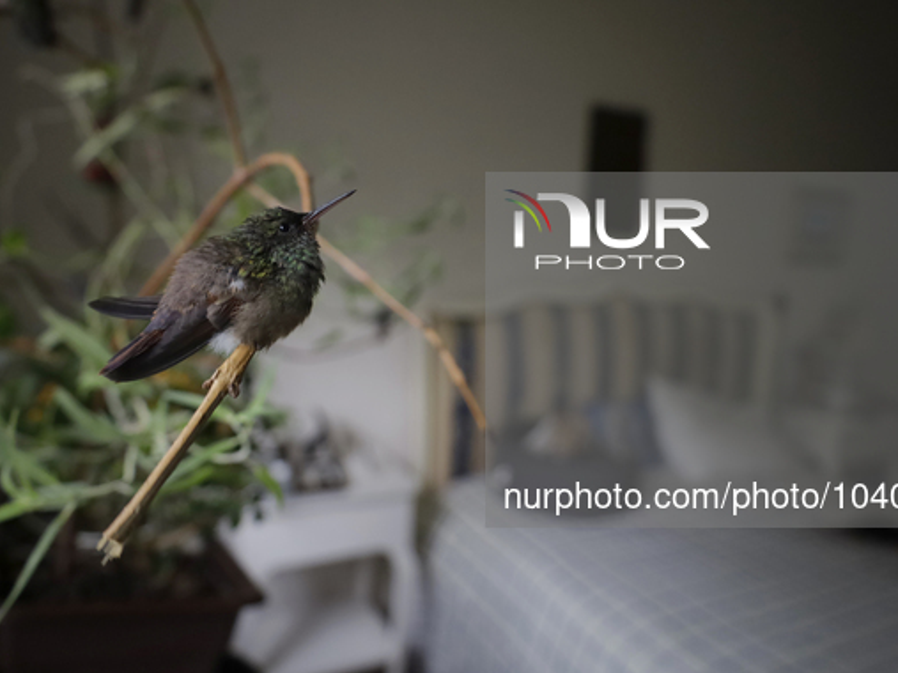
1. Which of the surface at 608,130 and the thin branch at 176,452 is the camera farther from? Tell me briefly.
the surface at 608,130
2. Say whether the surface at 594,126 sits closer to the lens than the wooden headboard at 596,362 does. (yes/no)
yes
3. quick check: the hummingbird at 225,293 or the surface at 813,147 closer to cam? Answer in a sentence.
It's the hummingbird at 225,293.
